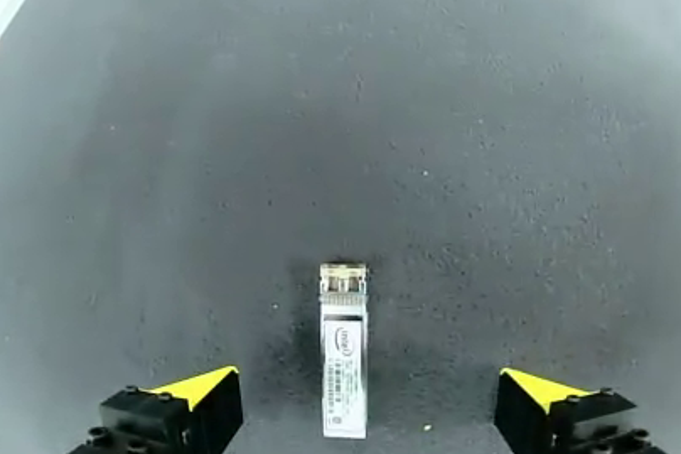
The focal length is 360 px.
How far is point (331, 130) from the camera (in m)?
0.118
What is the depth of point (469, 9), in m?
0.123
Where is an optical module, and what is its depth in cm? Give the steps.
Position in the image: (346, 372)
Edge pixels: (320, 352), (366, 351)
Size in the image = sqrt((366 - 320)^2 + (352 - 351)^2) = 46 px
True size: about 1.4 cm
Distance = focal length * true size / size in the image = 360 * 1.4 / 46 = 11.0 cm
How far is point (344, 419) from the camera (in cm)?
10.3
